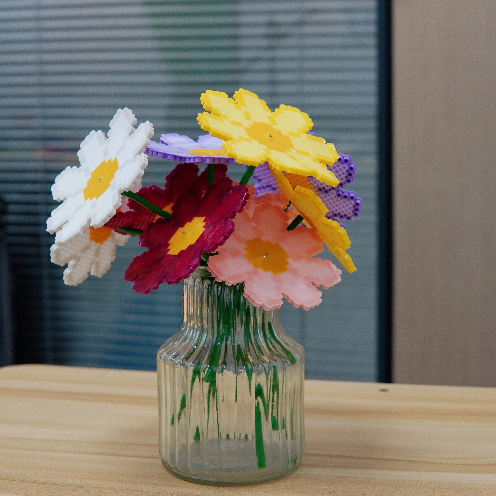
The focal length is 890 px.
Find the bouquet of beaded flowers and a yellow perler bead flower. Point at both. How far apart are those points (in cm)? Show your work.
Bouquet of beaded flowers: at (210, 203), depth ~ 46.2 cm
Yellow perler bead flower: at (267, 134), depth ~ 46.3 cm
Gap in the image plane ~ 4.6 cm
Depth gap = 46.3 - 46.2 = 0.1 cm
Total distance = sqrt(gap in the image plane**2 + depth gap**2) = sqrt(4.6**2 + 0.1**2) = 4.6 cm
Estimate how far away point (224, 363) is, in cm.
46.7
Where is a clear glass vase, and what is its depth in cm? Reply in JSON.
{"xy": [229, 389], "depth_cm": 46.6}
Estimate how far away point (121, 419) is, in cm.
56.0
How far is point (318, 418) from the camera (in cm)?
56.5
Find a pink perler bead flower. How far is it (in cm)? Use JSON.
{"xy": [274, 260], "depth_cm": 46.9}
